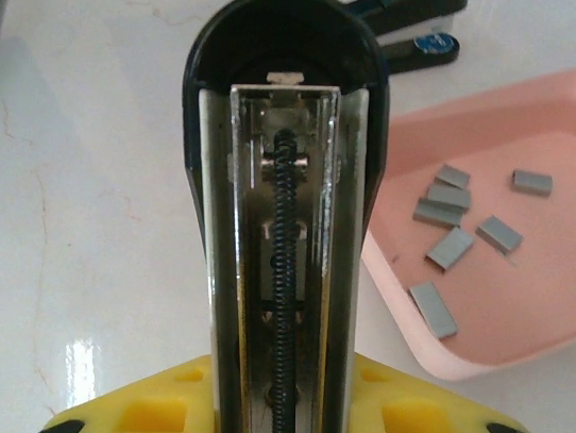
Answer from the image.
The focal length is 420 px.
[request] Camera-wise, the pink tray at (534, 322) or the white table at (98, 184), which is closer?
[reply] The pink tray.
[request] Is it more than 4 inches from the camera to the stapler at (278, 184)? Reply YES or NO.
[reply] NO.
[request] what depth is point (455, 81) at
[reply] 12.1 inches.
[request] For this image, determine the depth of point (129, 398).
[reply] 2.7 inches.
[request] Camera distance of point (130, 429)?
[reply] 2.6 inches.
